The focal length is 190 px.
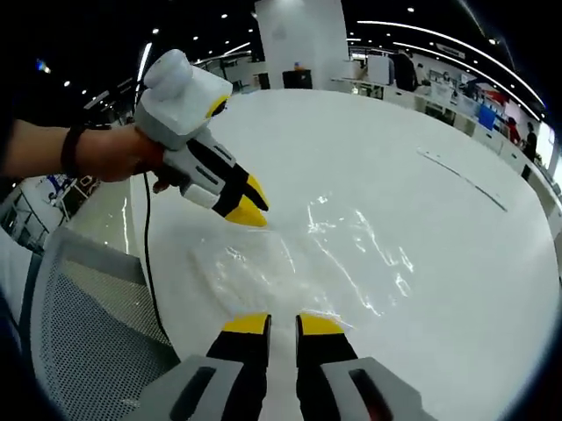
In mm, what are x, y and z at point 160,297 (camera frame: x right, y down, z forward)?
(-157, 95, 189)

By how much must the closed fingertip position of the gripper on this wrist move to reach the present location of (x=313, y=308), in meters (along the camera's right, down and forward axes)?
(0.021, 0.027, 0.039)

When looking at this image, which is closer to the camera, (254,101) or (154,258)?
(154,258)

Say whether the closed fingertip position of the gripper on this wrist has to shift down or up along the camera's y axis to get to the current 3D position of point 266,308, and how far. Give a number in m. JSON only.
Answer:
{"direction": "down", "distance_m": 0.029}

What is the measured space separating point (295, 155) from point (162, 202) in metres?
0.298

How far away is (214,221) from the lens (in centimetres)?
26.5

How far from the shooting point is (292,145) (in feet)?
1.307

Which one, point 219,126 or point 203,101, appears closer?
point 203,101

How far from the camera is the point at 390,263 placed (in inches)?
7.18

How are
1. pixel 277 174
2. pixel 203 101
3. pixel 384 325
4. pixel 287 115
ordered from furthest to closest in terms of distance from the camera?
pixel 287 115 → pixel 277 174 → pixel 384 325 → pixel 203 101

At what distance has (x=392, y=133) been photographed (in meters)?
0.413

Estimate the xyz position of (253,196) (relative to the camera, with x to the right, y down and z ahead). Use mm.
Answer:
(-31, -31, 201)

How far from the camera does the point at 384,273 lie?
0.177 meters

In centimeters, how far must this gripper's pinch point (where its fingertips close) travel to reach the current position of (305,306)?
5.0

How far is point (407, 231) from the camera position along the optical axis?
0.206 m

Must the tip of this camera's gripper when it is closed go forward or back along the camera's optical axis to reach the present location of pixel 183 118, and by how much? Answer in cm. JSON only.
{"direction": "back", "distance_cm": 2.6}

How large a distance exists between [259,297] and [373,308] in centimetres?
11.8

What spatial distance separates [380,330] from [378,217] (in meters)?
0.147

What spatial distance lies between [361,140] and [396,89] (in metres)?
1.993

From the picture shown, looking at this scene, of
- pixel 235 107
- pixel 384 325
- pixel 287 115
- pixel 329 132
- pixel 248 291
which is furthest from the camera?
pixel 235 107

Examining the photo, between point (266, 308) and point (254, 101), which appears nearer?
point (266, 308)

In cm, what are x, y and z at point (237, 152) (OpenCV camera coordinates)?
(-10.6, -17.7, 41.4)

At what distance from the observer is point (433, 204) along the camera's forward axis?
22.8cm

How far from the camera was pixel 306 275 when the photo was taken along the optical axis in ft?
0.628

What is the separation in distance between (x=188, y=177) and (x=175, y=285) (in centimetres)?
14.5

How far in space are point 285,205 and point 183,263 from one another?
0.543 feet

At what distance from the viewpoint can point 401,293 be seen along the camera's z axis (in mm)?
157
